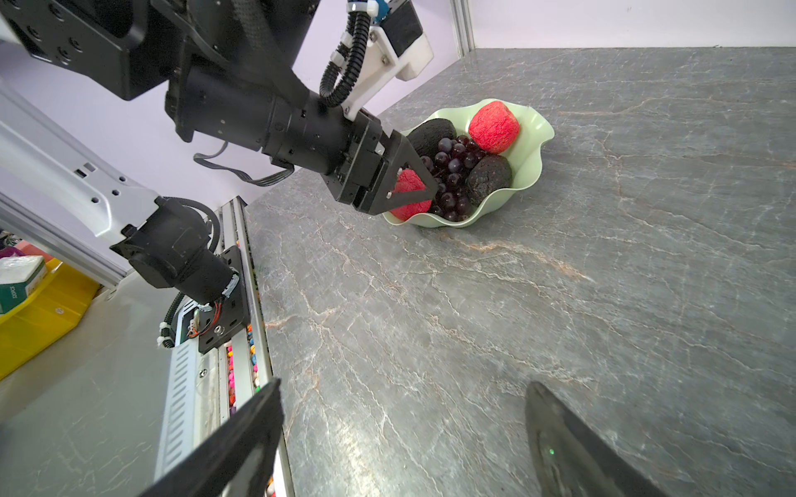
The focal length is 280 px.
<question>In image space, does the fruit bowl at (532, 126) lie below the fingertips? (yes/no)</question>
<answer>No</answer>
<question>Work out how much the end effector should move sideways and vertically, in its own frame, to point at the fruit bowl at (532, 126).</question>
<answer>15.7 cm right, then 5.1 cm up</answer>
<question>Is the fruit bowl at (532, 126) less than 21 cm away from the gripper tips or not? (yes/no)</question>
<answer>No</answer>
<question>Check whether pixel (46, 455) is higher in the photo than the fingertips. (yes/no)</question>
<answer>No</answer>
